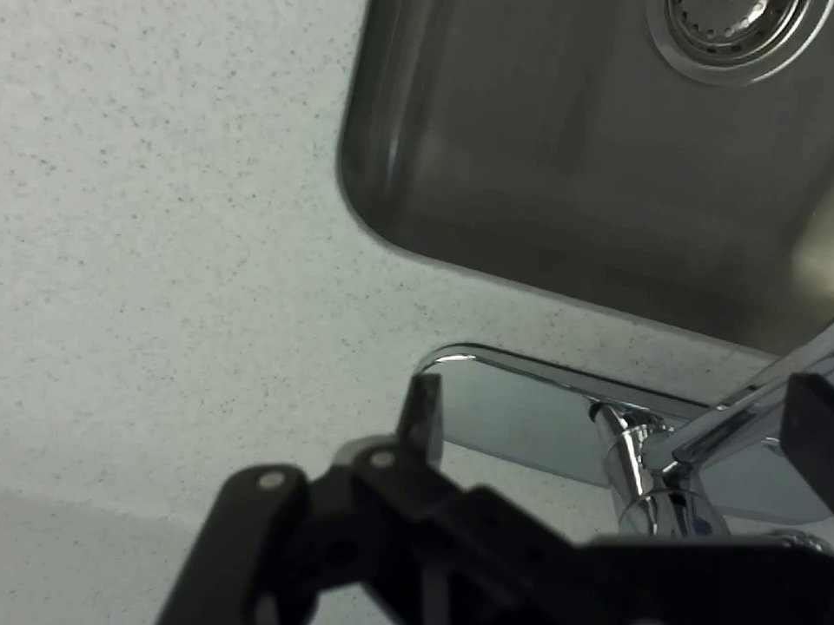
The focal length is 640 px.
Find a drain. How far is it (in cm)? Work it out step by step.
Location: (728, 42)
Edges: (653, 42), (810, 42)
Apparent size = 810 - 653 = 157 px
True size ≈ 10.0 cm
Depth = focal length · true size / apparent size = 640 · 10.0 / 157 = 40.8 cm
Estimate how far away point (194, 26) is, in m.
0.252
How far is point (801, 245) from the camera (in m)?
0.463
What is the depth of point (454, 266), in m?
0.307
